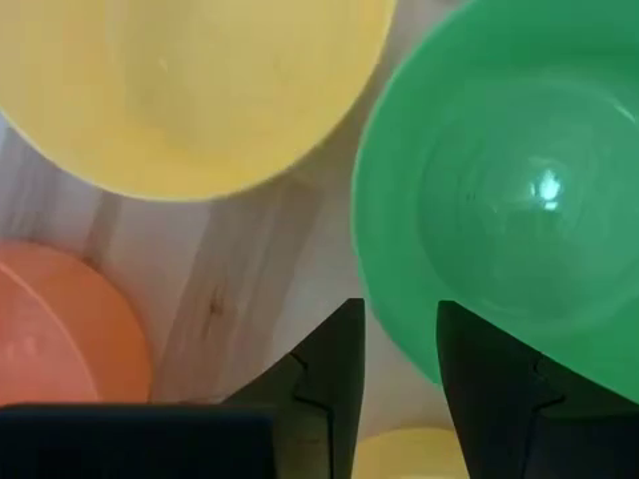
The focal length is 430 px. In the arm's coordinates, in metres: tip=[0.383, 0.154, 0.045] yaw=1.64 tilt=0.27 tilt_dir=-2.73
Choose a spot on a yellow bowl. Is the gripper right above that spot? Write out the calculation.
Yellow bowl: pixel (173, 95)
Where the gripper would land: (405, 299)
Gap right in the image ~ -0.086 m
Gap up in the image ~ 0.067 m
Image right, in the arm's axes = (cos(yaw), sin(yaw)) = (cos(1.64), sin(1.64)) = (-0.069, 0.998)
Image up, in the arm's axes = (-sin(yaw), cos(yaw)) = (-0.998, -0.069)
Move = gap right * image right + gap up * image up = -0.086 * (-0.069, 0.998) + 0.067 * (-0.998, -0.069) = (-0.061, -0.090) m
Goal = tip + move = (0.383, 0.154) + (-0.061, -0.090) = (0.322, 0.064) m
Distance to move = sqrt((-0.061)**2 + (-0.090)**2) = 0.109 m
Lined up (within 0.02 m)? 0.109 >= 0.02, so no
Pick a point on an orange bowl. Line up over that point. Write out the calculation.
Orange bowl: pixel (40, 341)
Where the gripper would land: (405, 299)
Gap right in the image ~ -0.150 m
Gap up in the image ~ -0.030 m
Image right, in the arm's axes = (cos(yaw), sin(yaw)) = (cos(1.64), sin(1.64)) = (-0.069, 0.998)
Image up, in the arm's axes = (-sin(yaw), cos(yaw)) = (-0.998, -0.069)
Move = gap right * image right + gap up * image up = -0.150 * (-0.069, 0.998) + (-0.030) * (-0.998, -0.069) = (0.040, -0.148) m
Goal = tip + move = (0.383, 0.154) + (0.040, -0.148) = (0.423, 0.006) m
Distance to move = sqrt(0.040**2 + (-0.148)**2) = 0.153 m
Lined up before the move (within 0.02 m)? 0.153 >= 0.02, so no
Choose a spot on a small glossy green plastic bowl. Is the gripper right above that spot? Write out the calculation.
Small glossy green plastic bowl: pixel (569, 173)
Where the gripper would land: (405, 299)
Gap right in the image ~ 0.055 m
Gap up in the image ~ 0.037 m
Image right, in the arm's axes = (cos(yaw), sin(yaw)) = (cos(1.64), sin(1.64)) = (-0.069, 0.998)
Image up, in the arm's axes = (-sin(yaw), cos(yaw)) = (-0.998, -0.069)
Move = gap right * image right + gap up * image up = 0.055 * (-0.069, 0.998) + 0.037 * (-0.998, -0.069) = (-0.041, 0.052) m
Goal = tip + move = (0.383, 0.154) + (-0.041, 0.052) = (0.342, 0.206) m
Distance to move = sqrt((-0.041)**2 + 0.052**2) = 0.066 m
Lined up (within 0.02 m)? 0.066 >= 0.02, so no
